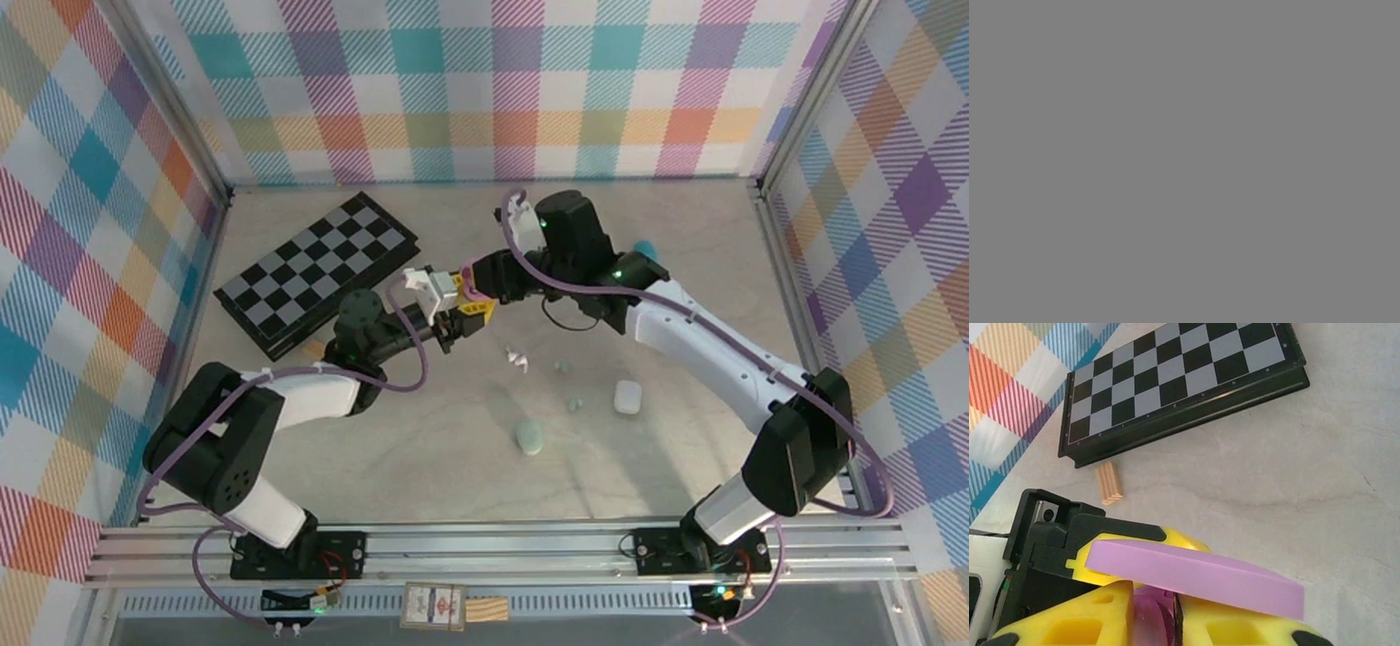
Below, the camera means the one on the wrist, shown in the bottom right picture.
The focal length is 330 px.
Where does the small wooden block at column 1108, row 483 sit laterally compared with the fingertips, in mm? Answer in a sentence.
Compared with the fingertips, the small wooden block at column 1108, row 483 sits off to the side by 61 mm left.
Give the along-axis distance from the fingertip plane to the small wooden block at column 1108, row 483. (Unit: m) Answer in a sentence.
The approach-axis offset between the TCP and the small wooden block at column 1108, row 483 is 0.341 m.
